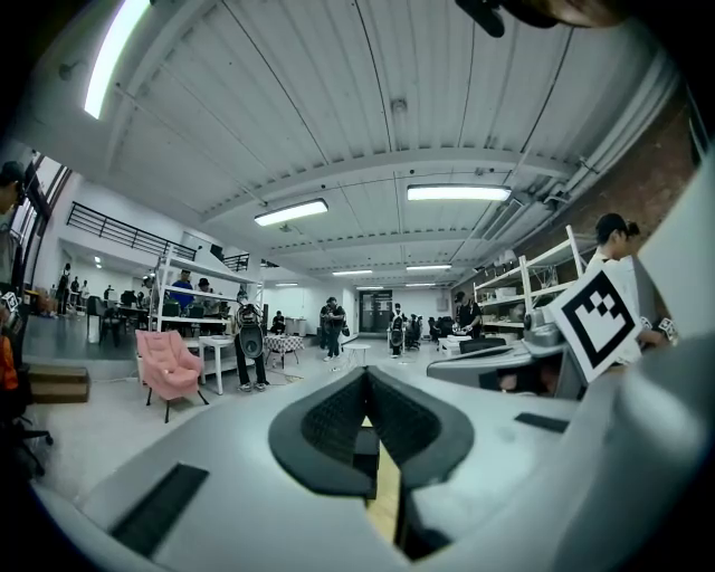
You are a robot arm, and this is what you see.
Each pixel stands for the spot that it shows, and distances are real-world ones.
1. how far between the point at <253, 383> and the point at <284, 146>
distance from the point at <253, 383> to the point at <284, 146> is roughly 10.9 ft
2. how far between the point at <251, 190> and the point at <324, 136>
distance from the point at <251, 190> to the point at <324, 136> is roughly 4.6 ft
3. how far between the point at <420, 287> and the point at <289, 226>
distance from the point at <420, 287> to the point at <289, 226> is roughly 13.9 ft
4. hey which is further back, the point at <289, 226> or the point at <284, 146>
Comparing the point at <289, 226> with the point at <284, 146>, the object at greater depth is the point at <289, 226>.
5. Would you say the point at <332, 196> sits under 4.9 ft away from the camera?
nope
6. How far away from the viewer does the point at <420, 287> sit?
The camera sees the point at <420, 287> at a depth of 17.3 ft.
